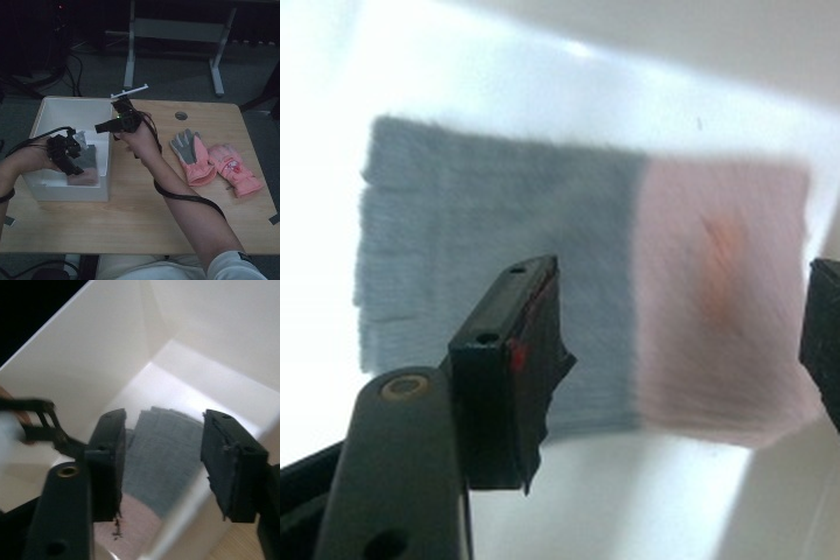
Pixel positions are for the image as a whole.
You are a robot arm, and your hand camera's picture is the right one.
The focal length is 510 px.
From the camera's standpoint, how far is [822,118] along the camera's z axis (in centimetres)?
17.4

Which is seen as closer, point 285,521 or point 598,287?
point 285,521

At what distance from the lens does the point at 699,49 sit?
18.8cm

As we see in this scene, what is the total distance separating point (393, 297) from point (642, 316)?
98mm

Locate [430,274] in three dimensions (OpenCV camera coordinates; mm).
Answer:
(-49, -2, 205)

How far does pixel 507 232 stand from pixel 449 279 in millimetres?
29

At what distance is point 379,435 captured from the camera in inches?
2.62

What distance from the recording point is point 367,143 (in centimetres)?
21.8

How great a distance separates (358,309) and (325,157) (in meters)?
0.06

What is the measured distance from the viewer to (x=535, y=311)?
9.2 cm

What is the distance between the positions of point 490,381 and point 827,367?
0.207 ft

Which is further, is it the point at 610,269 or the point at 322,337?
the point at 322,337

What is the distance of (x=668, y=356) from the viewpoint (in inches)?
7.26

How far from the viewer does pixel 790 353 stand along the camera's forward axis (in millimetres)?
173

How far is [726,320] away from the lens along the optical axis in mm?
179

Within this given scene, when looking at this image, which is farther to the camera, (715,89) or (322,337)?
(322,337)

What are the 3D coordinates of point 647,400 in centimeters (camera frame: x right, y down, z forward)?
(3.3, 4.5, 18.5)
